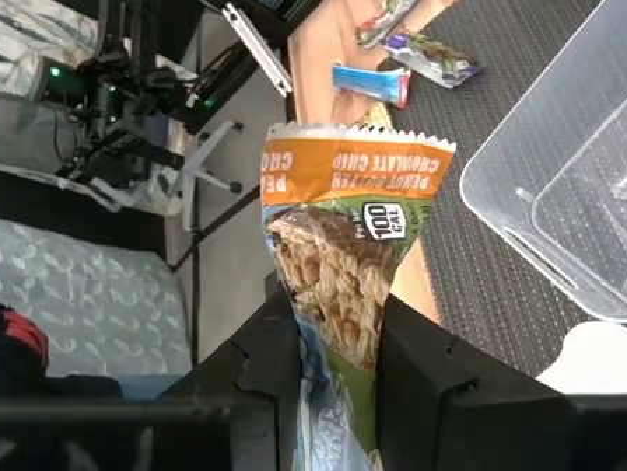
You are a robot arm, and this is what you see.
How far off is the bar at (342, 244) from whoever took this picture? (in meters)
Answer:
0.09
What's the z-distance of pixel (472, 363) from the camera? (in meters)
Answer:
0.07
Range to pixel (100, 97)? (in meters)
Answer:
0.70
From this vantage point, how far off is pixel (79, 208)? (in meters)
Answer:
2.48
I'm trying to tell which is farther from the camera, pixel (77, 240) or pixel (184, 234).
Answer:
pixel (184, 234)
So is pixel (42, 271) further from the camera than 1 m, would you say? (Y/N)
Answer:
Y
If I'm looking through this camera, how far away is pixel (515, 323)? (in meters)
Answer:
0.34
